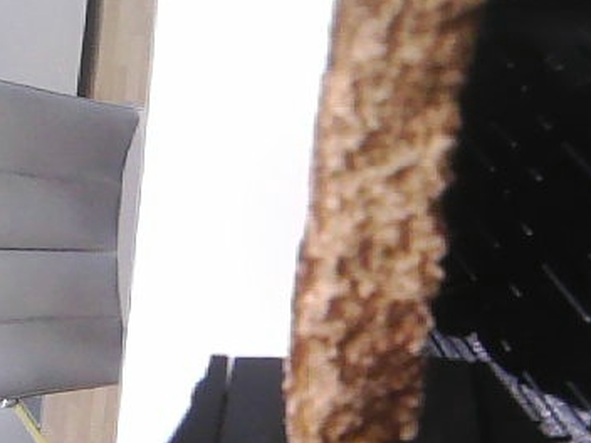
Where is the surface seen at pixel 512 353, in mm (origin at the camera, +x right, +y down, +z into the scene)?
(51, 31, 190)

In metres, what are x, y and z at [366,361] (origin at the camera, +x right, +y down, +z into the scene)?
(0.008, 0.015, 0.088)

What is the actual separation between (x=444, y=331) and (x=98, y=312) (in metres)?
1.22

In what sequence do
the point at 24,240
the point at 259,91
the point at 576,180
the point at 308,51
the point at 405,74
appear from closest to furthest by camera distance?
the point at 405,74
the point at 576,180
the point at 308,51
the point at 259,91
the point at 24,240

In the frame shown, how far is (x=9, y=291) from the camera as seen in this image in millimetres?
1326

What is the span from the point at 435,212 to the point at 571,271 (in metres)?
0.10

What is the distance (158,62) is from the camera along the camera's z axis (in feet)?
1.71

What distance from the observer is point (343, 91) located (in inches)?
3.26

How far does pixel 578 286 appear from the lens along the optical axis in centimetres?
17.4

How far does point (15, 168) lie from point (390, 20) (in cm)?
131.1

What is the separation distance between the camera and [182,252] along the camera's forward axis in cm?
47.7

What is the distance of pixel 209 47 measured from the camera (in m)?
0.46

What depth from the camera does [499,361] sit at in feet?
0.64

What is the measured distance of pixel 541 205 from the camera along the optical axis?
0.603 ft

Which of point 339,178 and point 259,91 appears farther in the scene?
point 259,91

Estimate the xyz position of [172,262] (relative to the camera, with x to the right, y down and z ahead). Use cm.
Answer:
(-7.2, 2.4, 48.7)

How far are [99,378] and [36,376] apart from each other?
0.324 ft

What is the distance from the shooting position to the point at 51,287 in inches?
53.28

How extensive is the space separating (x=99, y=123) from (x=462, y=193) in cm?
118.4

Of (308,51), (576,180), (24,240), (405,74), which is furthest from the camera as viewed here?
(24,240)

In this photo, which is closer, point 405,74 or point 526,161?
point 405,74

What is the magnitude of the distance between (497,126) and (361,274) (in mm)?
121

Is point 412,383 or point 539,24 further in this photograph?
point 539,24
